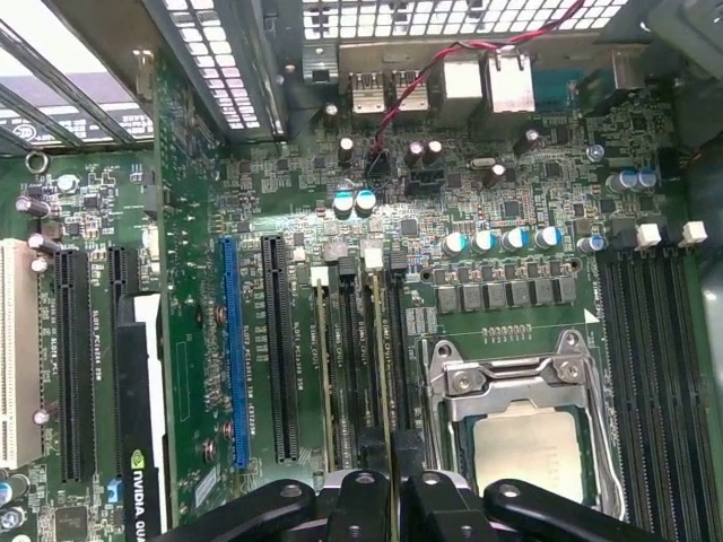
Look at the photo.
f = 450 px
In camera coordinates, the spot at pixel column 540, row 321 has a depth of 19.1 cm.
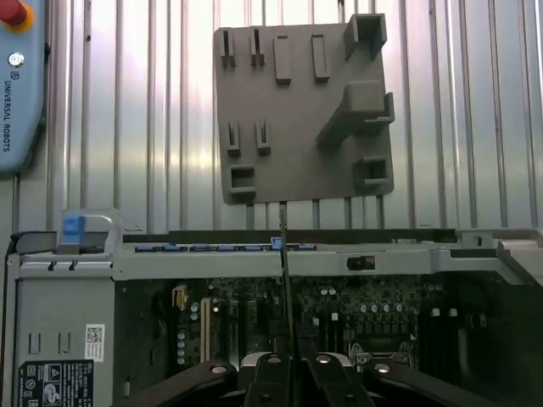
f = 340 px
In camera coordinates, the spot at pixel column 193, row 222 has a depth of 39.9 cm.
